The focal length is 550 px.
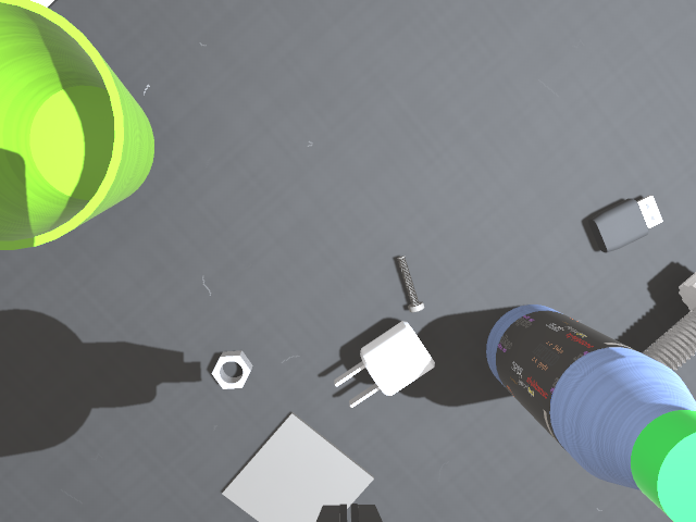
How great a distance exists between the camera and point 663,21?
0.263 metres

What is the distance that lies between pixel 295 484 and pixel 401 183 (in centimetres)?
15.9

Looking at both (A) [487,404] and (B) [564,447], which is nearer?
(B) [564,447]

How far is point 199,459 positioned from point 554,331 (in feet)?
0.593

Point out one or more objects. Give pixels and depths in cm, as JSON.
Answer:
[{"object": "tile", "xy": [296, 476], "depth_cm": 27.8}, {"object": "bolt", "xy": [410, 287], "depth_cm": 26.6}, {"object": "plug", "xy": [390, 362], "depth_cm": 24.7}, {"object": "nut", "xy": [230, 381], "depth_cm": 26.7}, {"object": "cup", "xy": [61, 128], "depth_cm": 24.9}, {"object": "bottle", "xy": [601, 404], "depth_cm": 17.9}]

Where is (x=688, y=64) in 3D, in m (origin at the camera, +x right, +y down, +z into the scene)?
(0.164, -0.094, 0.266)

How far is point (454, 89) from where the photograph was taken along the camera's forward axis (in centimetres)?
26.1

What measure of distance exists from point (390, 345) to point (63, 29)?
0.173 metres

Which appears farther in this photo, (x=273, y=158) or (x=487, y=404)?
(x=487, y=404)

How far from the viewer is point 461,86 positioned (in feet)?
0.857

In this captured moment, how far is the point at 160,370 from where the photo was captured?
0.270 metres

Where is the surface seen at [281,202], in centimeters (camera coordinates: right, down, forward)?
(-3.2, -2.8, 26.3)

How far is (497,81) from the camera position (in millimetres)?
262

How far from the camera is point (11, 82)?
0.733ft

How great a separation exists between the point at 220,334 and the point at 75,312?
0.226ft

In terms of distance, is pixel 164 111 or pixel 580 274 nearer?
pixel 164 111

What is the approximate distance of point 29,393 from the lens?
0.268 metres

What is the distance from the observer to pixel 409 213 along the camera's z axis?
10.52 inches
